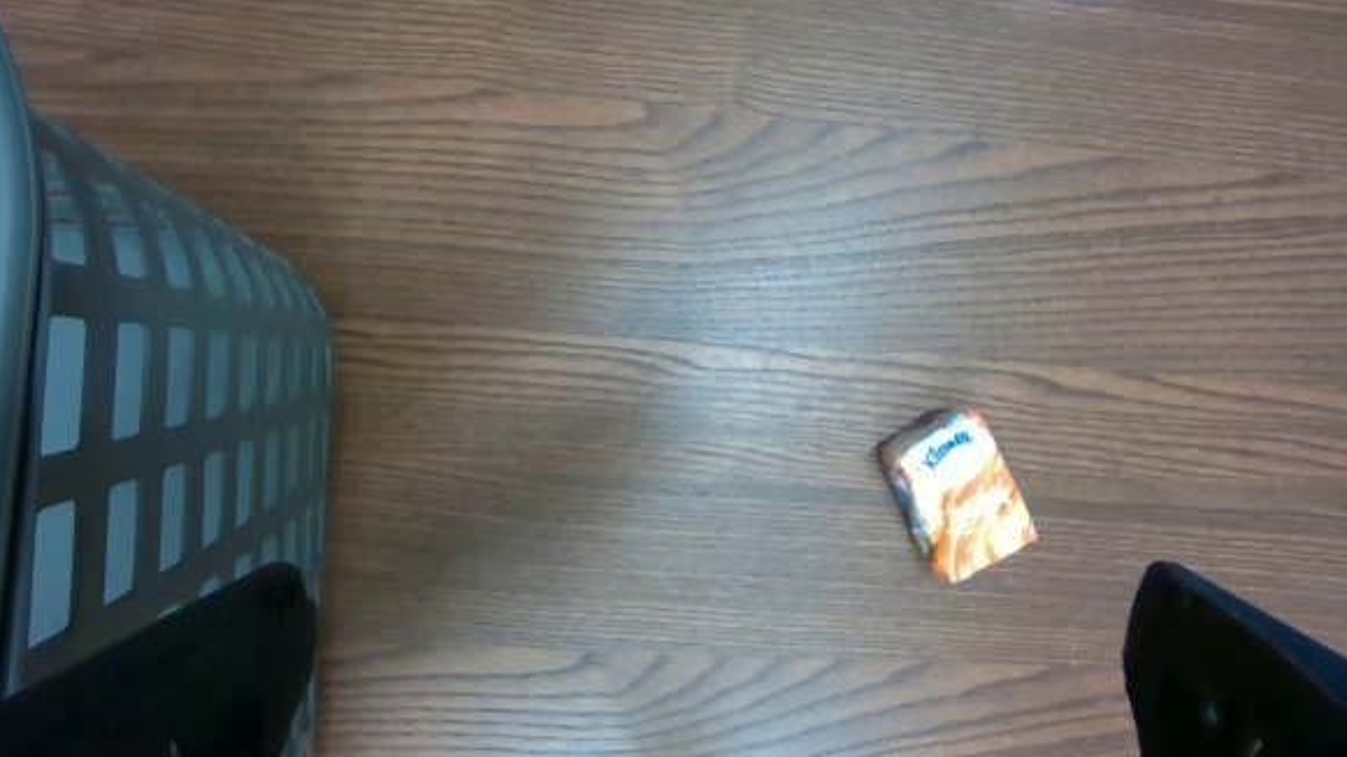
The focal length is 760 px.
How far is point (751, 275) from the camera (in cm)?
39.8
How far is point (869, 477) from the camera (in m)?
0.402
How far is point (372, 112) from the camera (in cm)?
38.2
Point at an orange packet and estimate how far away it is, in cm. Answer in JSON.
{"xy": [953, 486], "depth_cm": 37.5}
